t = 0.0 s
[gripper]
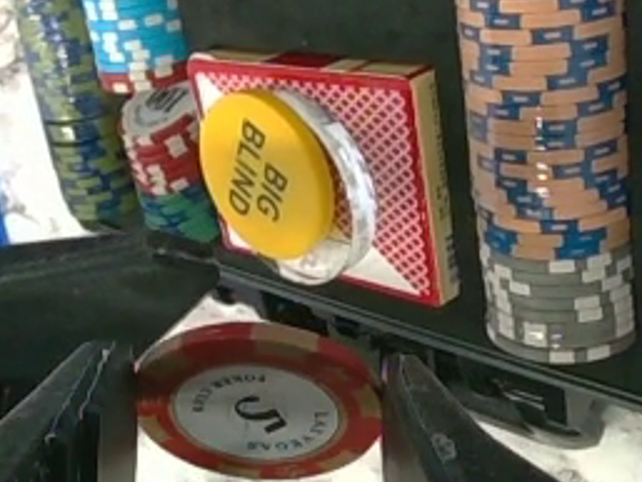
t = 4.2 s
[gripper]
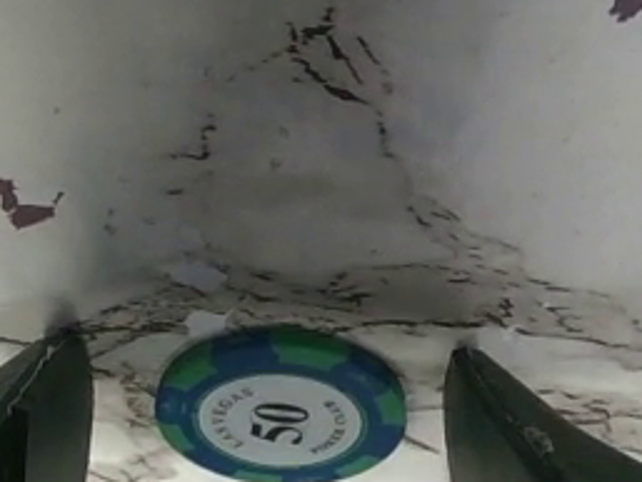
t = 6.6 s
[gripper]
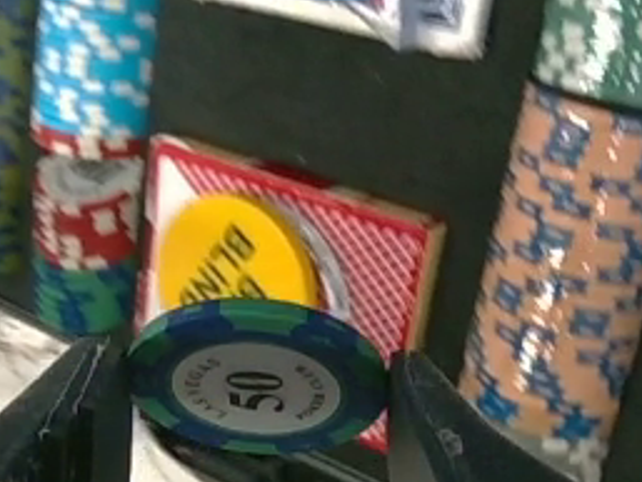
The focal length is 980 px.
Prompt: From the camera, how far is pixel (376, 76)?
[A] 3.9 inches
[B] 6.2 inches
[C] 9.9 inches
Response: [C] 9.9 inches

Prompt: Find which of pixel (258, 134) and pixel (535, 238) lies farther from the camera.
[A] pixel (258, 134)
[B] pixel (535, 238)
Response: [A] pixel (258, 134)

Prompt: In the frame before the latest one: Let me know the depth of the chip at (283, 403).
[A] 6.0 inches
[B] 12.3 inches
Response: [A] 6.0 inches

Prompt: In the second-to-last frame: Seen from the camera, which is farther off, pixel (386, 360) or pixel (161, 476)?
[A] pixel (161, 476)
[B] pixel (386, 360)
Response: [A] pixel (161, 476)

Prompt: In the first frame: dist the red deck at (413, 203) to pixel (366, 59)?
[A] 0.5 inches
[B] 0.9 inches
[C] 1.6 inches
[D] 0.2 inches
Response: [C] 1.6 inches

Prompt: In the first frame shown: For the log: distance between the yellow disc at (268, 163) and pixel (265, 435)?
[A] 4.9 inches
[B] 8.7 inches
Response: [A] 4.9 inches

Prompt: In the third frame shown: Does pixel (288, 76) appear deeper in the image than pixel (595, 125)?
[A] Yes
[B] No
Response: [A] Yes

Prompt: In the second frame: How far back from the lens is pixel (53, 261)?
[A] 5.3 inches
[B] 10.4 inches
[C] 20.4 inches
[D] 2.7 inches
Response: [A] 5.3 inches

